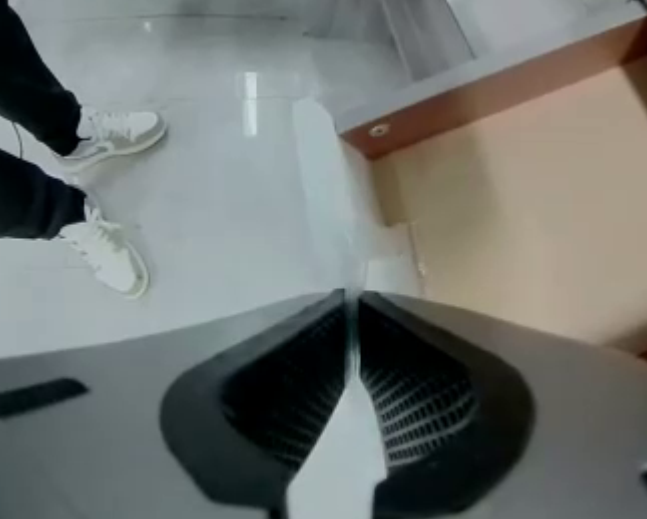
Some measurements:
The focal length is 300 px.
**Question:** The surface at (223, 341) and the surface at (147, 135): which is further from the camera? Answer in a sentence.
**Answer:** The surface at (147, 135) is the farther one.

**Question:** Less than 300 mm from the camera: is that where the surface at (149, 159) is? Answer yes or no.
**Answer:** no

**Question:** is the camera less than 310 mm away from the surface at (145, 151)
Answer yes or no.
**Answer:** no

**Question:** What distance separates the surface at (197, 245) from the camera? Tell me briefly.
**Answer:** Somewhere near 651 mm.

